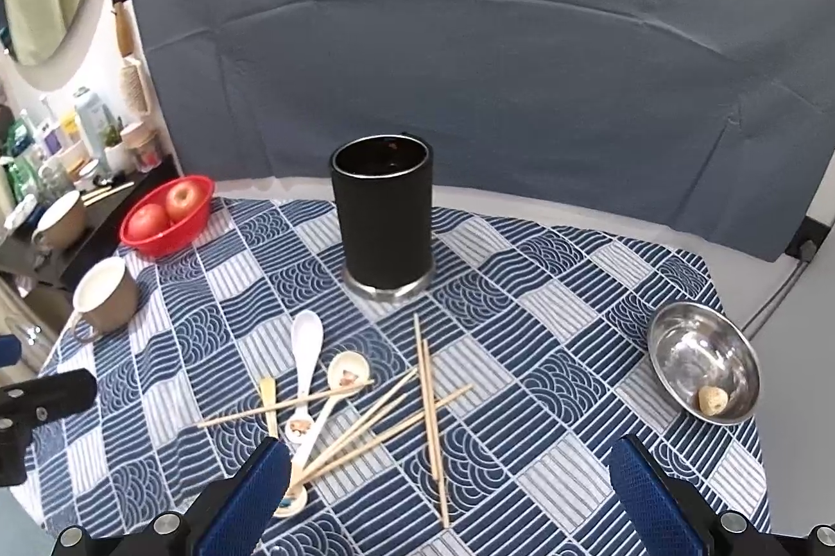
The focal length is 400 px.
required jaw opening for the black utensil cup ... 9.6 cm
deeper of the red bowl and the small steel dish ... The red bowl
the black utensil cup observed depth ... 38.5 cm
